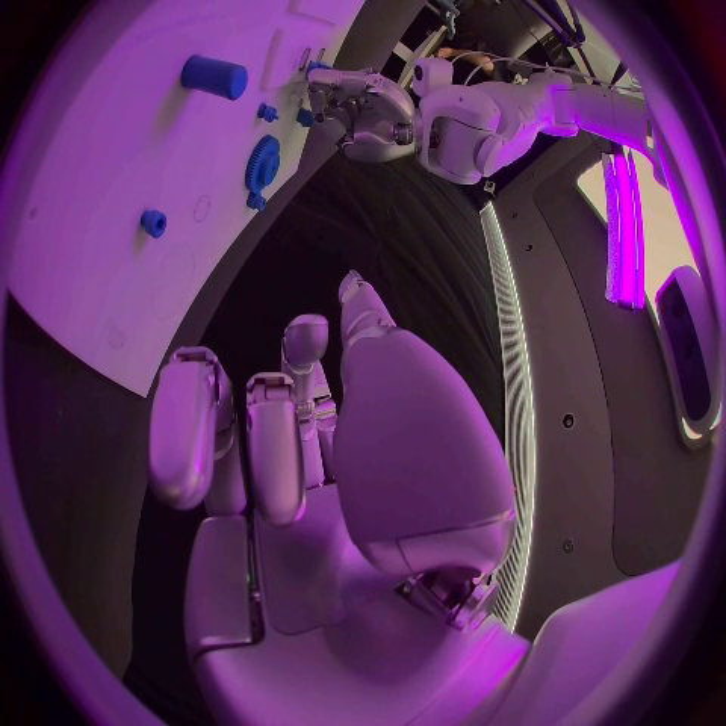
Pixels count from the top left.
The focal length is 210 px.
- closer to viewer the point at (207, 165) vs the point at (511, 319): The point at (207, 165)
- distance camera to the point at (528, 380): 1.22 metres
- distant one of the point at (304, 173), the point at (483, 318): The point at (483, 318)
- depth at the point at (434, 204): 1.35 metres
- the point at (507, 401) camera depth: 1.26 metres
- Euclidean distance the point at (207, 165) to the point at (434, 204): 1.67 metres
